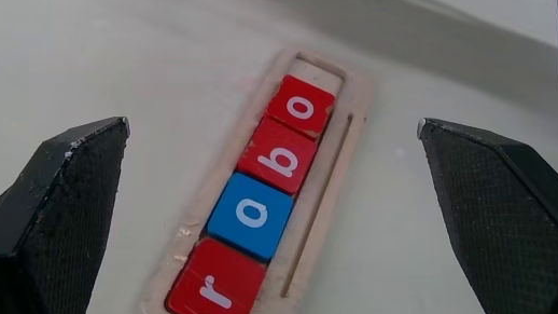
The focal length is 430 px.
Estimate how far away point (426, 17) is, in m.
0.296
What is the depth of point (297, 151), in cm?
21.2
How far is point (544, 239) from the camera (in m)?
0.062
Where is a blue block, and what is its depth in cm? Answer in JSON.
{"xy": [251, 213], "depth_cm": 19.1}
